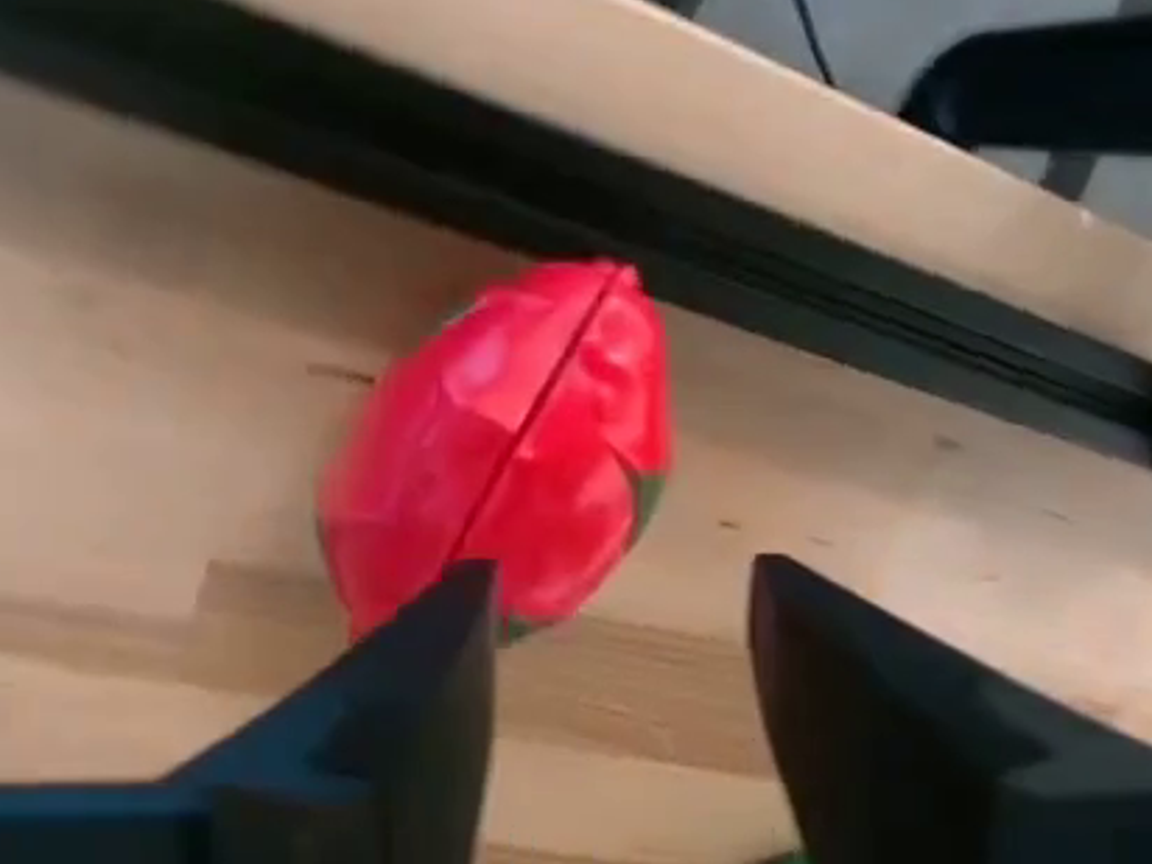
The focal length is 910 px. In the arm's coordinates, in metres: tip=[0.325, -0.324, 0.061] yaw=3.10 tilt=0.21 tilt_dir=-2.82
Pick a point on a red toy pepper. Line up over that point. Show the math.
Red toy pepper: at (504, 459)
Spot straight below the gripper: (617, 564)
Offset right in the image ≈ -0.015 m
Offset up in the image ≈ 0.015 m
Image right, in the arm's axes = (cos(yaw), sin(yaw)) = (cos(3.10), sin(3.10)) = (-0.999, 0.042)
Image up, in the arm's axes = (-sin(yaw), cos(yaw)) = (-0.042, -0.999)
Move = offset right * image right + offset up * image up = -0.015 * (-0.999, 0.042) + 0.015 * (-0.042, -0.999) = (0.014, -0.016) m
Target = tip + move = (0.325, -0.324) + (0.014, -0.016) = (0.339, -0.340) m
Distance to move = sqrt(0.014^2 + (-0.016)^2) = 0.021 m
Already lined up (within 0.02 m)? 0.021 >= 0.02, so no
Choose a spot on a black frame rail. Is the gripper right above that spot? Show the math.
Black frame rail: at (429, 132)
Spot straight below the gripper: (617, 564)
Offset right in the image ≈ -0.022 m
Offset up in the image ≈ 0.053 m
Image right, in the arm's axes = (cos(yaw), sin(yaw)) = (cos(3.10), sin(3.10)) = (-0.999, 0.042)
Image up, in the arm's axes = (-sin(yaw), cos(yaw)) = (-0.042, -0.999)
Move = offset right * image right + offset up * image up = -0.022 * (-0.999, 0.042) + 0.053 * (-0.042, -0.999) = (0.020, -0.054) m
Target = tip + move = (0.325, -0.324) + (0.020, -0.054) = (0.345, -0.378) m
Distance to move = sqrt(0.020^2 + (-0.054)^2) = 0.058 m
Lined up (within 0.02 m)? 0.058 >= 0.02, so no
